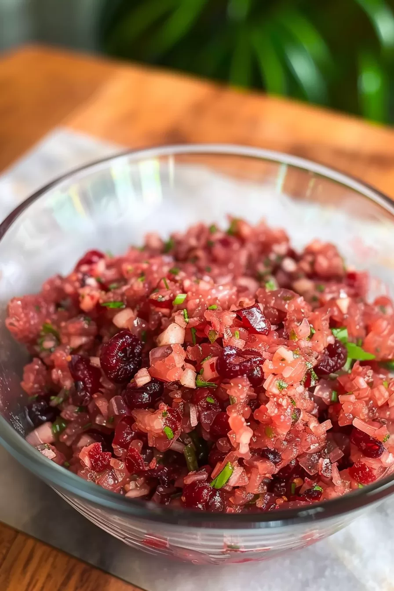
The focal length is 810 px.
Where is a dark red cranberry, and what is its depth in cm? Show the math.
Position in the image: (121, 357)
Endpoints: (114, 381), (129, 330)
Apparent size = √((129 − 114)² + (381 − 330)²) = 53 px
Physical size ≈ 1.6 cm
Distance from the camera = focal length × physical size ÷ apparent size = 810 × 1.6 ÷ 53 = 24.5 cm
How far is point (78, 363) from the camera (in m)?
0.248
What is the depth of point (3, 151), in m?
0.353
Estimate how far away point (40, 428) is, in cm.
24.6
